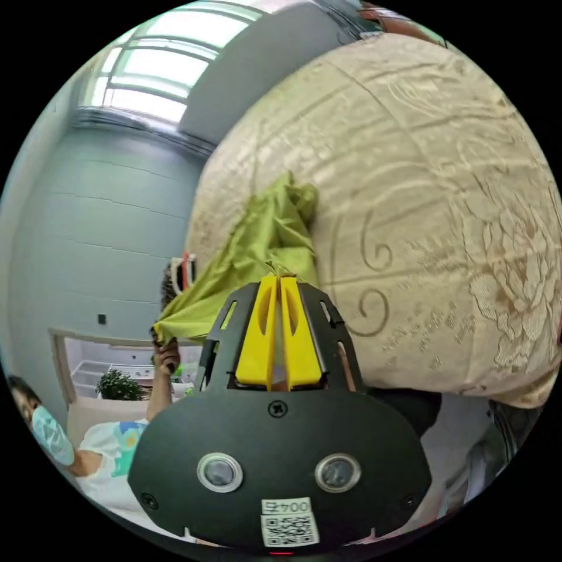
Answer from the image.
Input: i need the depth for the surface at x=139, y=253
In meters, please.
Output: 1.514
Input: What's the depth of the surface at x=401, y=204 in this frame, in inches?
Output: 9.2
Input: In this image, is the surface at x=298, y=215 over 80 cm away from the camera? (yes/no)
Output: no
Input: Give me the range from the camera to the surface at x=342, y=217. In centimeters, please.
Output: 32.3
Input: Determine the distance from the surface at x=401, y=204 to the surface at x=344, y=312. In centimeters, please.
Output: 23.5
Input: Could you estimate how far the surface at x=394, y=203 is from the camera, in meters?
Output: 0.242
